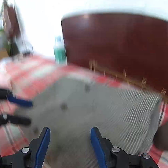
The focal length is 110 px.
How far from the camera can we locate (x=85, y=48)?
418 mm

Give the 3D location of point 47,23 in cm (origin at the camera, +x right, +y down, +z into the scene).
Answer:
(-18.9, -34.9, 50.4)

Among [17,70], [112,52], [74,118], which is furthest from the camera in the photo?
[17,70]

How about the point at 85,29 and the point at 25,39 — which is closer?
the point at 85,29

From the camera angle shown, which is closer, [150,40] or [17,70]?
[150,40]

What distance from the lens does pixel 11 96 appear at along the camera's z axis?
0.173 m

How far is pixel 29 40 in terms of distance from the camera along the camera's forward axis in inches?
28.16

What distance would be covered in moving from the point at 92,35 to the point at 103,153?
380 millimetres

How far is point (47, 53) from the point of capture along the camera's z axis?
25.00 inches

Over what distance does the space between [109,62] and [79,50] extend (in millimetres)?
147

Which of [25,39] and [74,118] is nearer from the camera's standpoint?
[74,118]

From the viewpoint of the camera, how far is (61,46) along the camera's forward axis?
1.643 feet

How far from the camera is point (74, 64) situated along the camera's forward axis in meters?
0.507

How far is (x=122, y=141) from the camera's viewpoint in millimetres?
125

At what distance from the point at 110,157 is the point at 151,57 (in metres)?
0.299

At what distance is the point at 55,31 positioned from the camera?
0.496 m

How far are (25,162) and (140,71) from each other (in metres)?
0.352

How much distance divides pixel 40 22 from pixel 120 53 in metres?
0.505

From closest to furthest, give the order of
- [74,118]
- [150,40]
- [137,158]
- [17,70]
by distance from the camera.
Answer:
[137,158] → [74,118] → [150,40] → [17,70]

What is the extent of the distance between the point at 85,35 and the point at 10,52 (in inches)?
44.13

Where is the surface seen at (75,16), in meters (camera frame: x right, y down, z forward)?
(-0.022, -0.280, 0.369)

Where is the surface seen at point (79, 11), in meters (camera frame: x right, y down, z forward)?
(-0.006, -0.292, 0.351)

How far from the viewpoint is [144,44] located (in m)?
0.259
